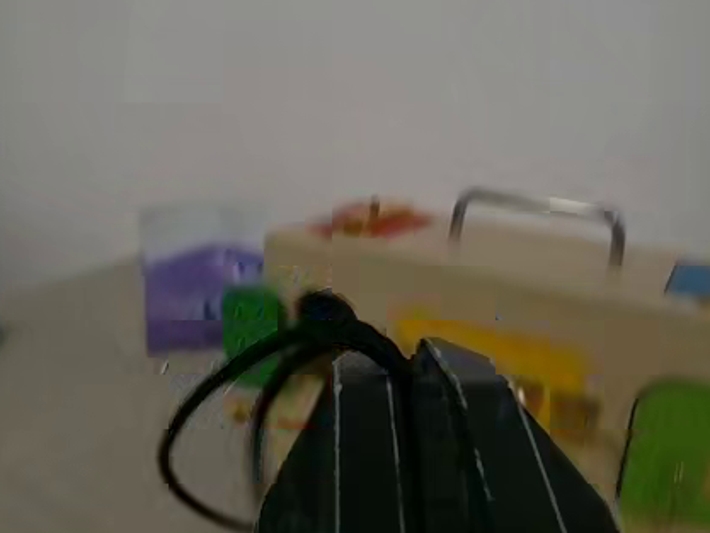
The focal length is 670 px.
What's the depth to the surface at (436, 438)?
A. 16 mm
B. 72 mm
C. 152 mm
D. 34 mm
B. 72 mm
Who is nearer to the camera, the surface at (671, 288) or the surface at (581, 484)?
A. the surface at (671, 288)
B. the surface at (581, 484)
B. the surface at (581, 484)
Which is farther out, the surface at (445, 513) or the surface at (583, 346)?
A. the surface at (445, 513)
B. the surface at (583, 346)
B. the surface at (583, 346)
How far does the surface at (598, 511) lie from the point of view of this shot?
A. 137 mm
B. 67 mm
B. 67 mm
Kindly provide the distance between the surface at (436, 438) and the surface at (583, 346).
A. 883 mm
B. 588 mm
C. 392 mm
D. 261 mm
D. 261 mm
what is distance between the surface at (598, 511) and the surface at (445, 513)
Answer in millimetres. Roughly is fine.
16 mm
Please estimate how far the surface at (581, 484) lies from the surface at (402, 412). Answer in millimetres. Roughly is fine.
20 mm
I want to know how far the surface at (402, 412) is from the camera.
A. 42 mm
B. 76 mm
B. 76 mm
